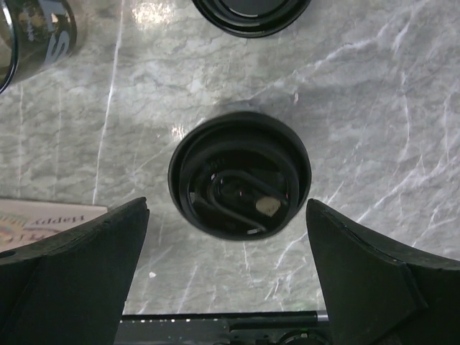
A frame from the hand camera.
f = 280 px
If the hand keeps moving straight where it points, how far until the fingertips are level with the lidless dark cup seen at column 42, row 31? Report lengths in centimetres. Leave out the unit. -> 8.8
For alignment with the lidless dark cup seen at column 42, row 31, is a left correction of the hand required? Return a boolean. -> True
The black lid seen at column 243, row 18 sideways from the fingers: how far? Report lengths in centimetres. Leave out the unit. Positive means left. -> -1.0
Give me the depth of the black lid seen at column 243, row 18. Report lengths in centimetres. Leave out the unit. -> 19.2
